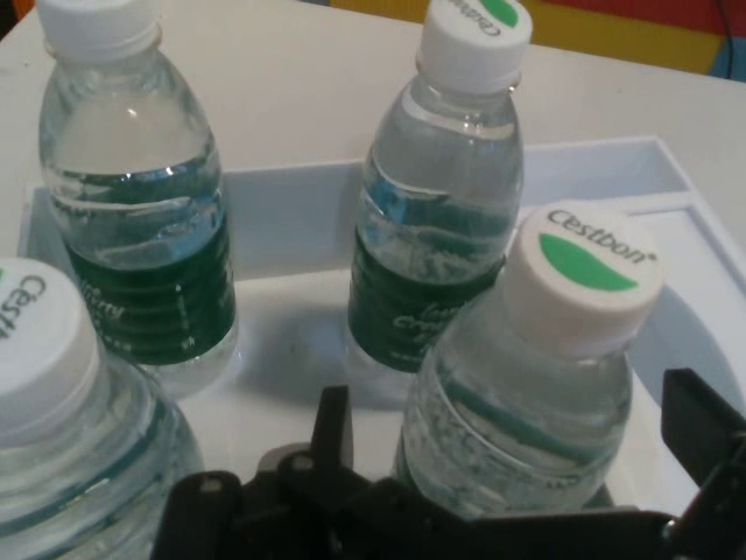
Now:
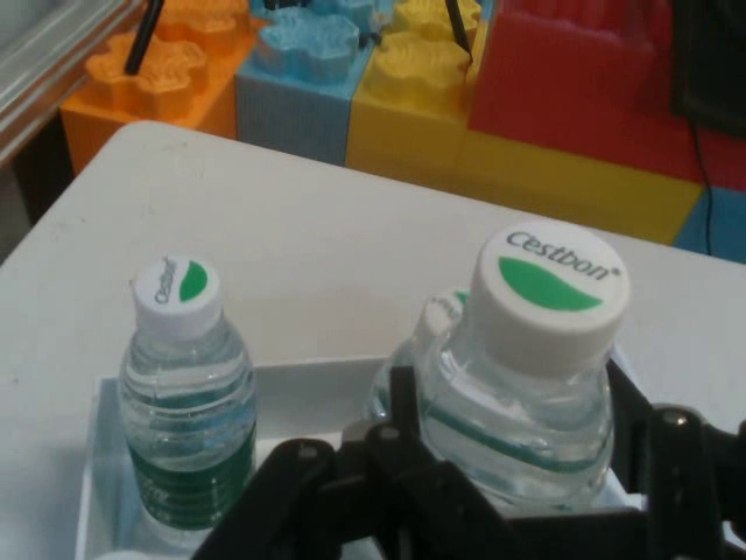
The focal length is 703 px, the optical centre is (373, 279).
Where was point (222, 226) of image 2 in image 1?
[187, 66]
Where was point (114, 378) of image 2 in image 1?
[44, 188]
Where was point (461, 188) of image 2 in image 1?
hidden
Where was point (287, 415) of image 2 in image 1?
[271, 246]
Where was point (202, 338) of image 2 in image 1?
[132, 59]
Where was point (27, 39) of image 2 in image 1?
out of view
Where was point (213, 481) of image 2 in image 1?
[178, 288]
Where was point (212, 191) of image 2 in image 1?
[175, 31]
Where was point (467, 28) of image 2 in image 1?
out of view
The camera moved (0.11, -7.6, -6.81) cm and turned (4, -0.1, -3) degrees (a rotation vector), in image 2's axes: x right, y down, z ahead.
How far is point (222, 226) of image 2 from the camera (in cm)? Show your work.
In image 1: (187, 66)
Lens distortion: small
With the camera's turn undone = (187, 66) rotated by (-4, 0.1, 3) degrees = (202, 109)
Shift in y = 109 - 226 = -117 px
Pixels from centre = 109 - 279 = -170 px
Depth = (focal length * move down - pixels from centre * move ahead) / shift = (703 * (-7.6) - (-170) * (-6.81)) / (-117) = (-5342.8 - 1157.7) / (-117) = -6500.5 / (-117) = 55.6 cm
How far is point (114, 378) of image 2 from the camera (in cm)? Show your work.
In image 1: (44, 188)
Lens distortion: small
With the camera's turn undone = (44, 188) rotated by (-4, 0.1, 3) degrees = (52, 221)
Shift in y = 221 - 378 = -157 px
Pixels from centre = 221 - 279 = -58 px
Depth = (focal length * move down - pixels from centre * move ahead) / shift = (703 * (-7.6) - (-58) * (-6.81)) / (-157) = (-5342.8 - 394.98) / (-157) = -5737.78 / (-157) = 36.5 cm
